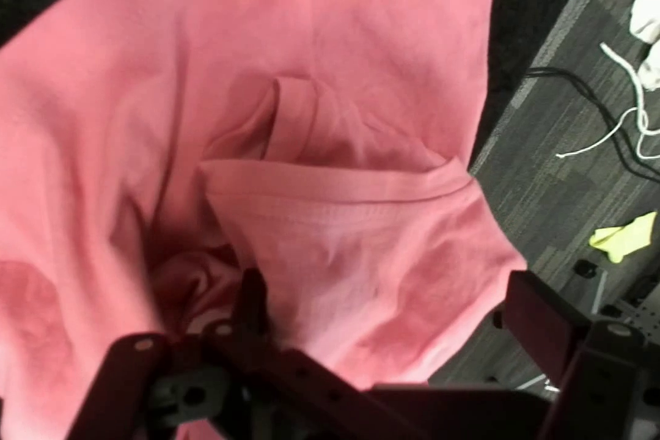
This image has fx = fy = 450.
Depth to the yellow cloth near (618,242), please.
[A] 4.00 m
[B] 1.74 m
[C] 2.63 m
[B]
